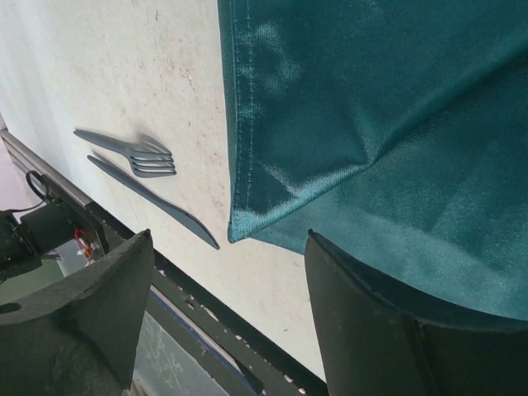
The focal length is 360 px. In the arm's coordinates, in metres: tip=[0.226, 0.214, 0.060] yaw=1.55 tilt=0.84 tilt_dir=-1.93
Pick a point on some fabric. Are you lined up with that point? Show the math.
Fabric: pixel (403, 99)
Going straight down, the gripper lands at: (291, 196)
Error right in the image ~ 0.038 m
Error up in the image ~ 0.059 m
Image right, in the arm's axes = (cos(yaw), sin(yaw)) = (cos(1.55), sin(1.55)) = (0.021, 1.000)
Image up, in the arm's axes = (-sin(yaw), cos(yaw)) = (-1.000, 0.021)
Move = error right * image right + error up * image up = 0.038 * (0.021, 1.000) + 0.059 * (-1.000, 0.021) = (-0.058, 0.039) m
Target = tip + move = (0.226, 0.214) + (-0.058, 0.039) = (0.168, 0.253) m
Distance to move = sqrt((-0.058)**2 + 0.039**2) = 0.070 m
Lined up (within 0.02 m)? 0.070 >= 0.02, so no
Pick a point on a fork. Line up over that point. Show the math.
Fork: pixel (150, 157)
Going straight down, the gripper lands at: (291, 196)
Error right in the image ~ -0.126 m
Error up in the image ~ -0.033 m (measured in the arm's xy plane; from this camera angle, the point appears above the landing spot)
Image right, in the arm's axes = (cos(yaw), sin(yaw)) = (cos(1.55), sin(1.55)) = (0.021, 1.000)
Image up, in the arm's axes = (-sin(yaw), cos(yaw)) = (-1.000, 0.021)
Move = error right * image right + error up * image up = -0.126 * (0.021, 1.000) + (-0.033) * (-1.000, 0.021) = (0.030, -0.127) m
Target = tip + move = (0.226, 0.214) + (0.030, -0.127) = (0.256, 0.087) m
Distance to move = sqrt(0.030**2 + (-0.127)**2) = 0.130 m
Already lined up (within 0.02 m)? 0.130 >= 0.02, so no
